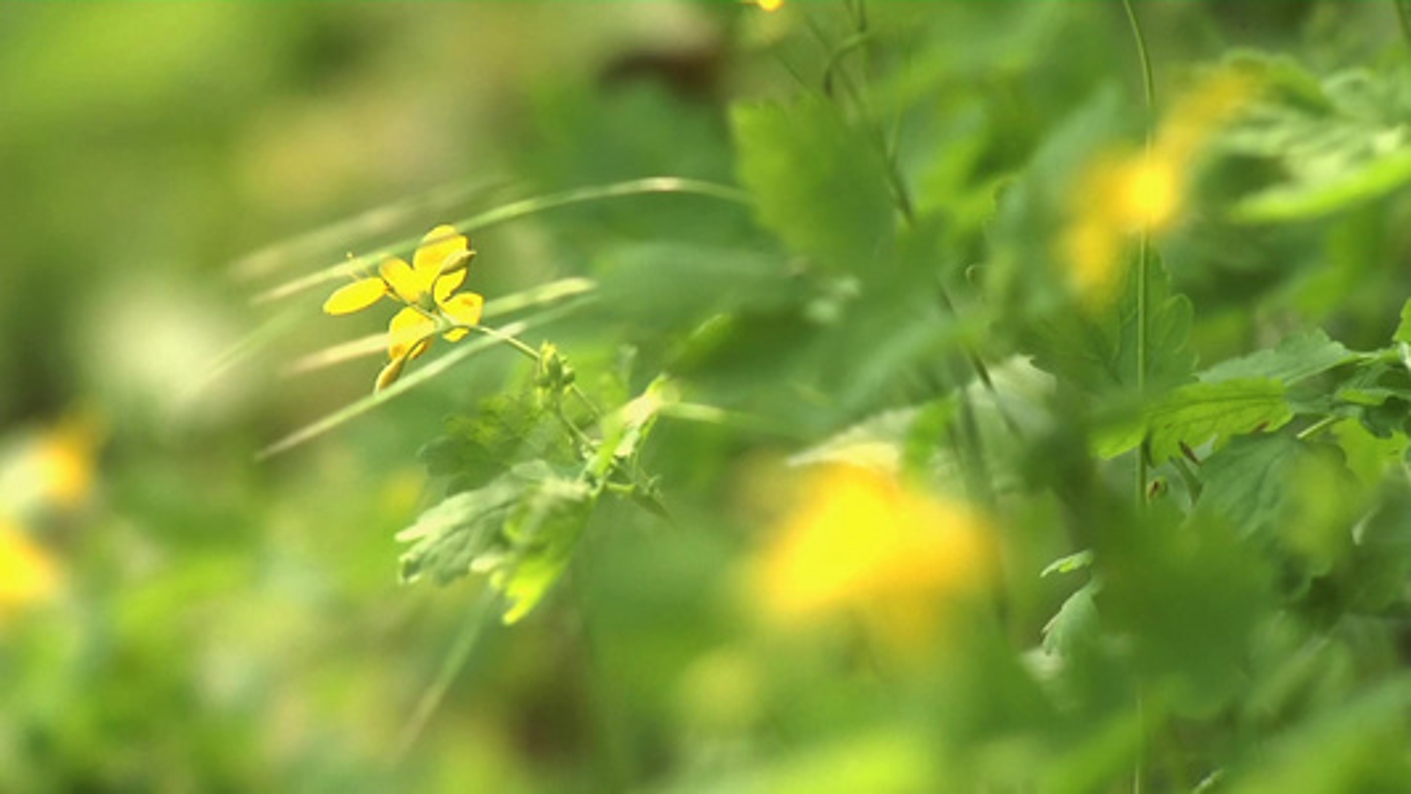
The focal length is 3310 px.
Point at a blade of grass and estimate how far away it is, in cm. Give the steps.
Position in the image: (514, 215)
Opposite edges: (255, 300), (747, 194)
Apparent size = sqrt((747 - 255)^2 + (300 - 194)^2) = 503 px
True size: about 7.6 cm
Distance = focal length * true size / apparent size = 3310 * 7.6 / 503 = 50.0 cm
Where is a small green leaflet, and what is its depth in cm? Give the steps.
Position in the image: (501, 533)
Opposite edges: (403, 562), (591, 509)
Apparent size = sqrt((591 - 403)^2 + (562 - 509)^2) = 195 px
True size: about 2.4 cm
Distance = focal length * true size / apparent size = 3310 * 2.4 / 195 = 40.7 cm
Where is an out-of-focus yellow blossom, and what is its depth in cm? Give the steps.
Position in the image: (872, 554)
Opposite edges: (763, 554), (991, 551)
Apparent size = sqrt((991 - 763)^2 + (554 - 551)^2) = 228 px
True size: about 2.6 cm
Distance = focal length * true size / apparent size = 3310 * 2.6 / 228 = 37.7 cm
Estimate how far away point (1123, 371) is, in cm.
42.1
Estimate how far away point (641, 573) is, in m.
0.412
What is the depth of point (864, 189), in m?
0.422
